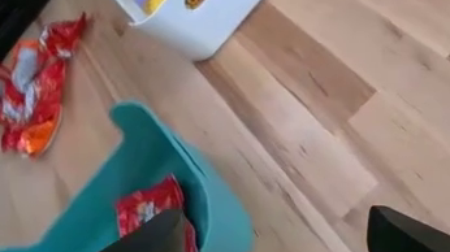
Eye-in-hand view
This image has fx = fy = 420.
Right or left: which way to slide the gripper toward the shiny red candy packet at (x=160, y=198)? Reply in plain English.
Compared with the jaws, the shiny red candy packet at (x=160, y=198) is off to the left.
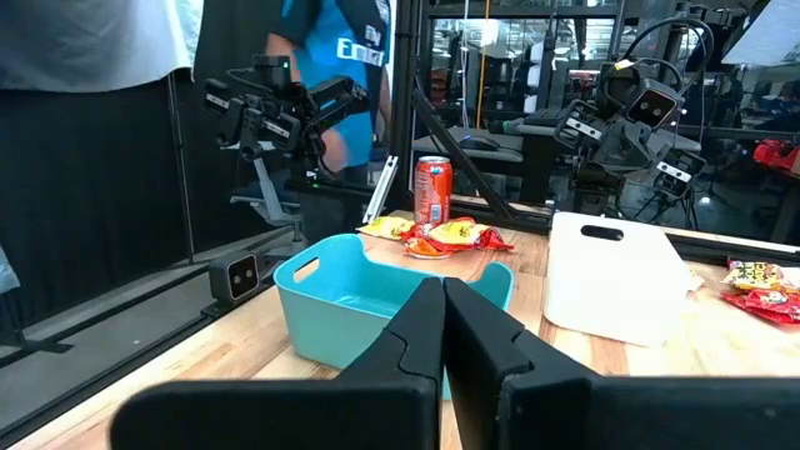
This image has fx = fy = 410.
Right or left: which way to slide the gripper toward the light teal tray at (x=334, y=289)? Reply in plain English.
Compared with the jaws, the light teal tray at (x=334, y=289) is off to the left.
